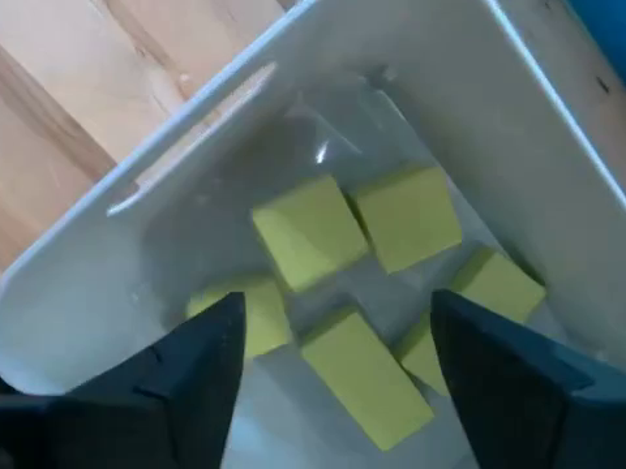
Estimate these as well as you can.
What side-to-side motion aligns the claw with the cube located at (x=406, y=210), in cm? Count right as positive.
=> 3
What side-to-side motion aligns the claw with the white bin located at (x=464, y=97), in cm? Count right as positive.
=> 4
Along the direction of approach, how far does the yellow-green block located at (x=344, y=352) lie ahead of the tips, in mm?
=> 55
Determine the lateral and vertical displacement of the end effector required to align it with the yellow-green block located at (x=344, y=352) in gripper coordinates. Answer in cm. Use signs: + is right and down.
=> [1, 5]
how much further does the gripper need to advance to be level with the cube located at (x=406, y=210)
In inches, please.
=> 2
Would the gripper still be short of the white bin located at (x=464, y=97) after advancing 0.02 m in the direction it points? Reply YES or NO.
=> YES
